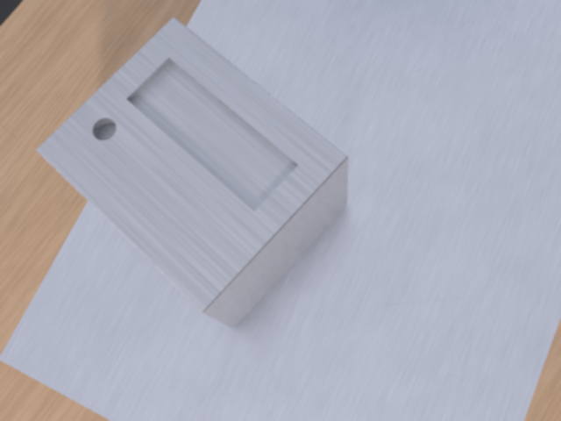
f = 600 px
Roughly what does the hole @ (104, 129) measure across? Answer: approximately 0.010 m
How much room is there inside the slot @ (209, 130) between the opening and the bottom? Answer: approximately 0.004 m
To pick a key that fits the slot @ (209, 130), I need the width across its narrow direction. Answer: approximately 0.026 m
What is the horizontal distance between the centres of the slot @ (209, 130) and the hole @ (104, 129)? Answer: approximately 0.046 m
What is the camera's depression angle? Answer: approximately 73 degrees
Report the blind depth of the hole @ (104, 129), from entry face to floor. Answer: approximately 0.007 m
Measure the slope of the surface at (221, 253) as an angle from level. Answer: approximately 0 degrees
